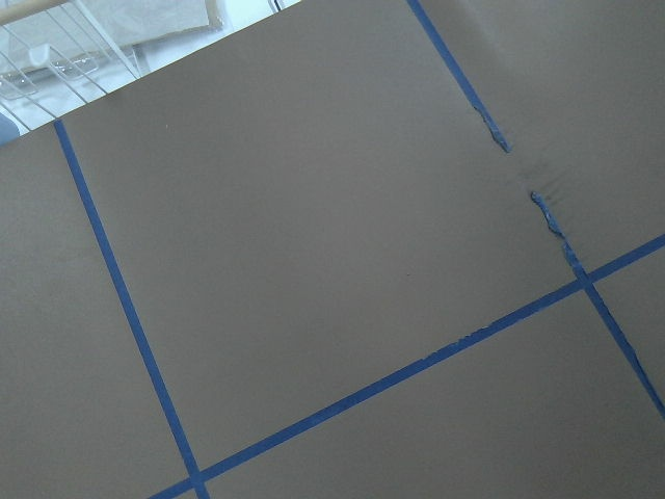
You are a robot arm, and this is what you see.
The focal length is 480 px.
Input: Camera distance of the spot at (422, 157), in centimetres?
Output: It's roughly 48.9 cm from the lens.
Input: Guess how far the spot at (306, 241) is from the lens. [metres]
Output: That's 0.479 m.
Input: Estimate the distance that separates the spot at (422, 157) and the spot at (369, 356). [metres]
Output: My estimate is 0.204 m.
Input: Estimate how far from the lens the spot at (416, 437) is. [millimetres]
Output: Depth: 438 mm.
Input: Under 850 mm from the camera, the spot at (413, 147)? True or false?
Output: true
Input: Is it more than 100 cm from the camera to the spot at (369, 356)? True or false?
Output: false
